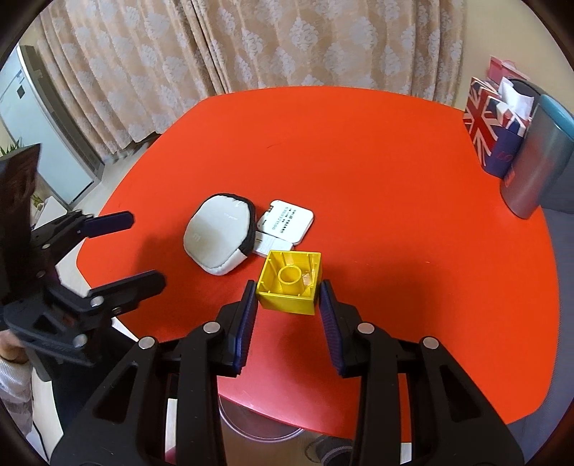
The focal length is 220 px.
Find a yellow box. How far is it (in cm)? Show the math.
Location: (290, 279)
Edges: (283, 311), (294, 251)
Size in pixels = sqrt((294 - 283)^2 + (311 - 251)^2) = 61 px
True size ≈ 3.5 cm
Depth = focal length * true size / size in pixels = 220 * 3.5 / 61 = 12.6 cm
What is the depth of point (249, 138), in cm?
32.0
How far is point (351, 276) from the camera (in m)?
0.179
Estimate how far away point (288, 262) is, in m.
0.128
